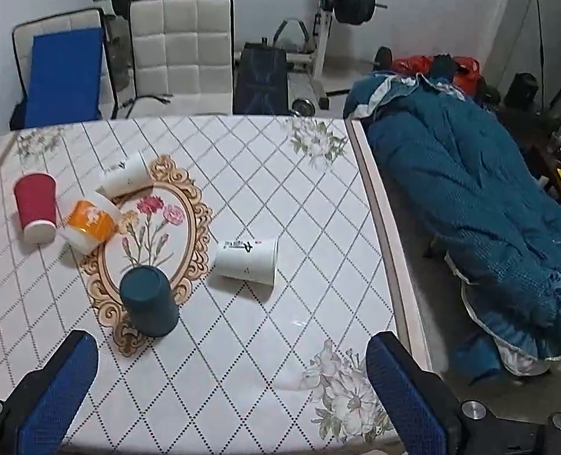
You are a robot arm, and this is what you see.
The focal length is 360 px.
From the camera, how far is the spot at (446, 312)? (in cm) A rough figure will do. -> roughly 138cm
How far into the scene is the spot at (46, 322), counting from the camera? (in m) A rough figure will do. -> roughly 0.45m
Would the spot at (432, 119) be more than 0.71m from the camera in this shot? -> yep
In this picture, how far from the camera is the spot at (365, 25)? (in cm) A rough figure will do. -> roughly 224cm
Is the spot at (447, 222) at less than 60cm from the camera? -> nope
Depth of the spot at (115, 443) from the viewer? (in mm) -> roughly 370mm
